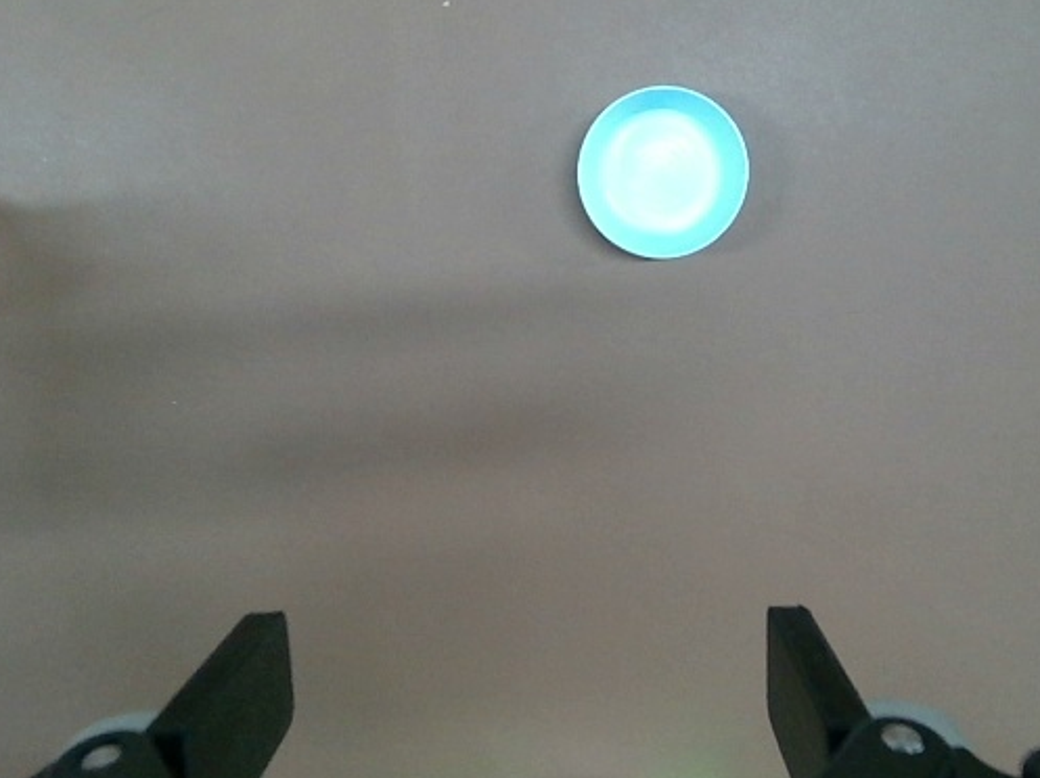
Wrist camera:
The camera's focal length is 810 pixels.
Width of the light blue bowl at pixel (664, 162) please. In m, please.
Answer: 0.123 m.
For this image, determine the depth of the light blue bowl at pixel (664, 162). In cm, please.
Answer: 60.5 cm.
